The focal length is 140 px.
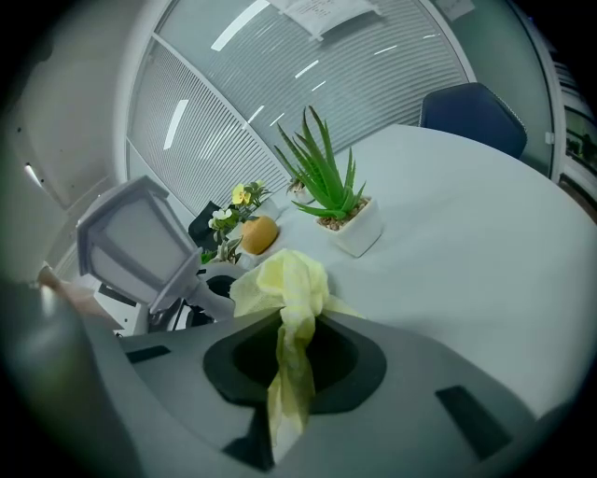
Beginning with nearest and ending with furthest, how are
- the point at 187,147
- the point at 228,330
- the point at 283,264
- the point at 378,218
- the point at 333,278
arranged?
1. the point at 228,330
2. the point at 283,264
3. the point at 378,218
4. the point at 333,278
5. the point at 187,147

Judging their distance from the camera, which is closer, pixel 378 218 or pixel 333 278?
pixel 378 218

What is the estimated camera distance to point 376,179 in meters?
0.229

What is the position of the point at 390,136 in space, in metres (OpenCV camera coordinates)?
(0.307, -0.329, 0.352)

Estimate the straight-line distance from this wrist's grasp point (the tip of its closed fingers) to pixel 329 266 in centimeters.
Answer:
7.6

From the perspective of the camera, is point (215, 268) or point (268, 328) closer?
point (268, 328)

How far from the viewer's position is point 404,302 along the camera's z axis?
0.086m

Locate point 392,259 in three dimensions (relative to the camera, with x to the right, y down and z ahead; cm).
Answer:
(9.1, 2.1, 11.8)

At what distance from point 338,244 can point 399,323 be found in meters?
0.093

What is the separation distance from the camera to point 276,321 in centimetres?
8.7

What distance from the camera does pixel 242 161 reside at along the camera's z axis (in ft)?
2.574

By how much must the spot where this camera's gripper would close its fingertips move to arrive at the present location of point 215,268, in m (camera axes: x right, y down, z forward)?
(-0.095, -0.014, 0.053)

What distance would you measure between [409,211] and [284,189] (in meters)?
0.671

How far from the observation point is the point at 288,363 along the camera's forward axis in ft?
0.276

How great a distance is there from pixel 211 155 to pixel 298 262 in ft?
3.511

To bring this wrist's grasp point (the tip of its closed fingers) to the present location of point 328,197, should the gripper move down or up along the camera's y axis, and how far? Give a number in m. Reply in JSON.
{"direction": "up", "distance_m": 0.086}

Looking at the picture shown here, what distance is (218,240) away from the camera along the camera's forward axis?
1.415 feet

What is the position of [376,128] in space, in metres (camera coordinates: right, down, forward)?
(0.366, -0.500, 0.499)

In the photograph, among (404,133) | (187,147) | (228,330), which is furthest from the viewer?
(187,147)

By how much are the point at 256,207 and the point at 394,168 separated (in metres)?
0.357

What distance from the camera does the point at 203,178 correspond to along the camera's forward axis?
0.943 meters

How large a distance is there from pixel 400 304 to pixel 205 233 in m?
1.220

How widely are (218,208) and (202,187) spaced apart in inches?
11.16

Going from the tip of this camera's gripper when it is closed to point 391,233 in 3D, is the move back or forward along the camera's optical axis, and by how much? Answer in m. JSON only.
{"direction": "forward", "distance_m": 0.030}

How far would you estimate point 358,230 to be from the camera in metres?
0.119

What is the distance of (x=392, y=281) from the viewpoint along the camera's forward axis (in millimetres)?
104

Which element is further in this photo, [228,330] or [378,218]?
[378,218]
